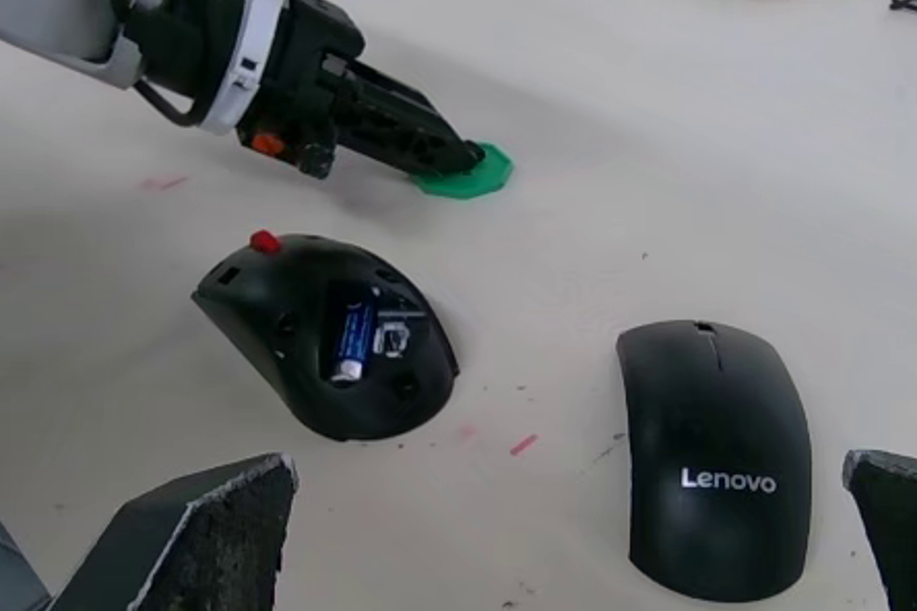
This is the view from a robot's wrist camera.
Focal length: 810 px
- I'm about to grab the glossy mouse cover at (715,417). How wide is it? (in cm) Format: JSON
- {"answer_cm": 5.3}
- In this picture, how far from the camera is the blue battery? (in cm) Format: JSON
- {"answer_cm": 26.1}
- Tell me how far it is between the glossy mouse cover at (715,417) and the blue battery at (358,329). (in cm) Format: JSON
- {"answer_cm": 11.5}
